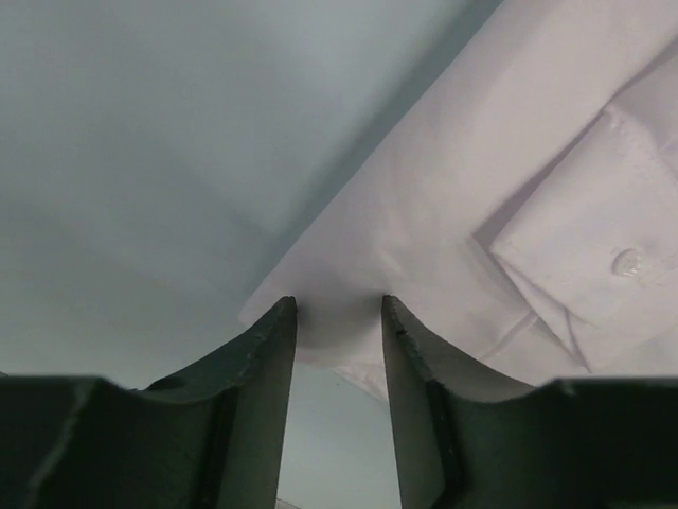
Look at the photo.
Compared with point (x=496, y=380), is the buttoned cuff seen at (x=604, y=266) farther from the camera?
yes
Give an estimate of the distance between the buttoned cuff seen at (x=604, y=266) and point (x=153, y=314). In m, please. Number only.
0.183
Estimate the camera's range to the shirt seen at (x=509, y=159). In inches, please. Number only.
5.4
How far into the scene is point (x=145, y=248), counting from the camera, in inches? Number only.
5.9
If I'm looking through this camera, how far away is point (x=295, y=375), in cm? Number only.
18.8
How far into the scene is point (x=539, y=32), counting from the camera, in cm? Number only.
12.1
